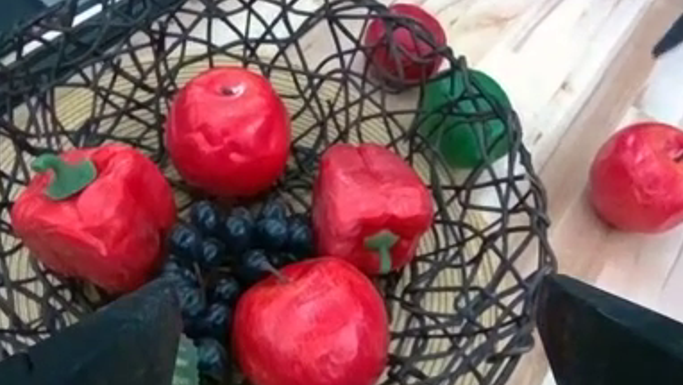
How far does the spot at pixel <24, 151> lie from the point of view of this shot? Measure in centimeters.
34.9

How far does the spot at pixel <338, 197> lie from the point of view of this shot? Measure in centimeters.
33.5

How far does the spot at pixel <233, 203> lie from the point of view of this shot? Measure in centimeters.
37.5

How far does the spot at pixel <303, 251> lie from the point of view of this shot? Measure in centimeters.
34.7

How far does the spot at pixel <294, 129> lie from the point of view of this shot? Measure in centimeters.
43.5

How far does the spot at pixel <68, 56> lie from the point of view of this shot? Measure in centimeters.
33.1

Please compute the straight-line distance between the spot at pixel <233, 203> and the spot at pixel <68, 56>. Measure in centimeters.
13.2

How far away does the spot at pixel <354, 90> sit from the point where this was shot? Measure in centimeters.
43.7

